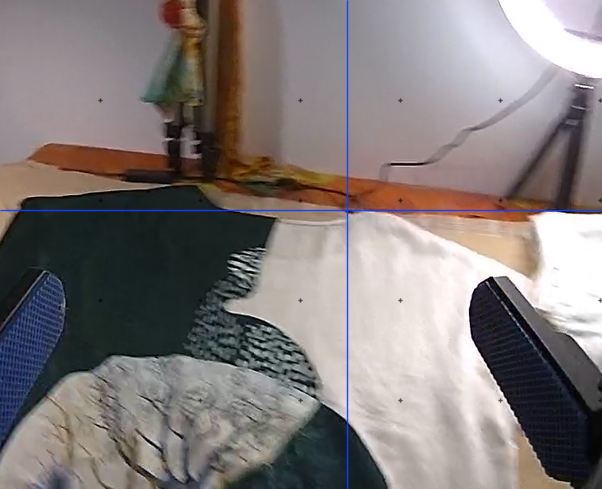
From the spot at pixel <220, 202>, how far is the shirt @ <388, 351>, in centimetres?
roughly 28.2 cm
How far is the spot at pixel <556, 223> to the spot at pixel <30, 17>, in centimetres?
roughly 76.0 cm
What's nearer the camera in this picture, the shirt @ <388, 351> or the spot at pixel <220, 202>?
the shirt @ <388, 351>
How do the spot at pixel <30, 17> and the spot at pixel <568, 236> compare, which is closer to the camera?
the spot at pixel <568, 236>
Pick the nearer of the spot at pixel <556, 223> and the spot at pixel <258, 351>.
the spot at pixel <258, 351>
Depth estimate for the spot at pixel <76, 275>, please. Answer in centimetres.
roughly 46.0 cm
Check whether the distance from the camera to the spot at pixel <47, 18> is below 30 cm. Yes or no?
no
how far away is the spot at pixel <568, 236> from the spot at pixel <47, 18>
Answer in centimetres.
roughly 74.0 cm
